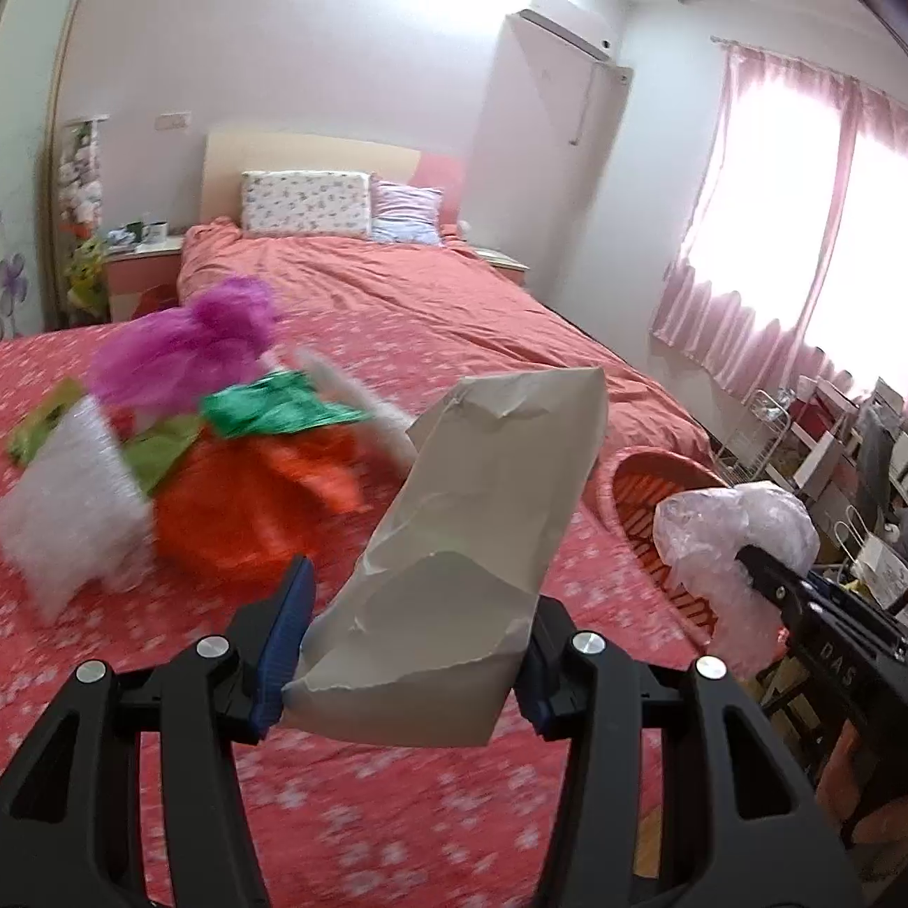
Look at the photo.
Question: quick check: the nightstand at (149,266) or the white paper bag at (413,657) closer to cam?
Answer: The white paper bag.

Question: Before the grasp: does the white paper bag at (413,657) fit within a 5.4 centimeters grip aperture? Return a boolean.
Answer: True

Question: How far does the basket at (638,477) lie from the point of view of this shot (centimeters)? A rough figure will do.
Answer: 44 centimeters.

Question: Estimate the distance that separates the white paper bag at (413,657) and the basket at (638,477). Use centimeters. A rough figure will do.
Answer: 45 centimeters.

